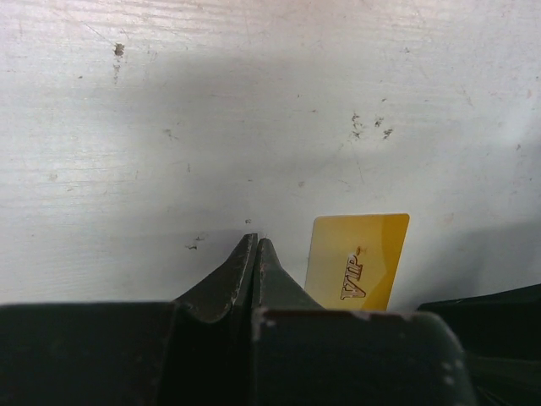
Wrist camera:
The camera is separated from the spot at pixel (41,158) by 118 mm.
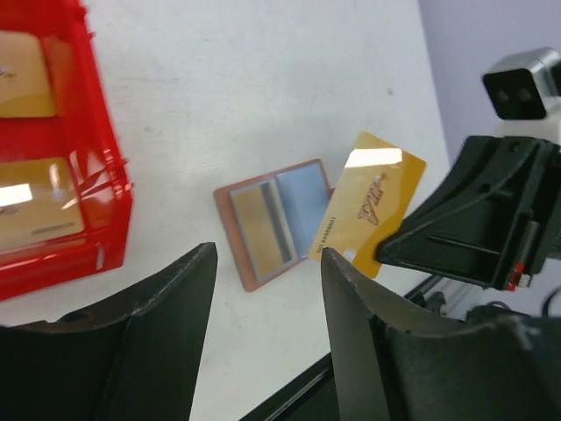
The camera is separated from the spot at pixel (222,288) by 317 mm.
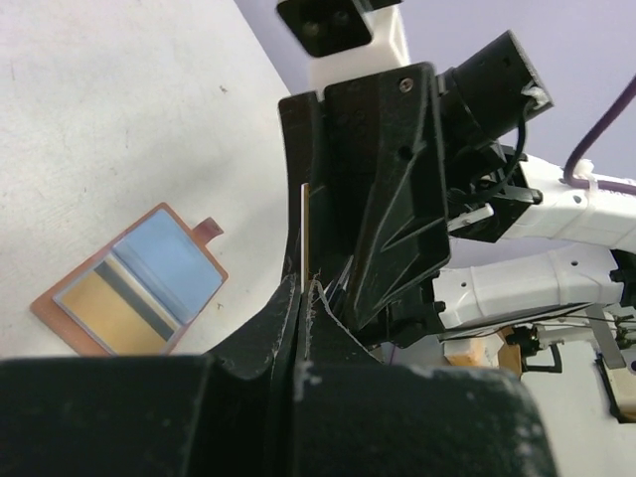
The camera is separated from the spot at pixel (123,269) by 330 mm.
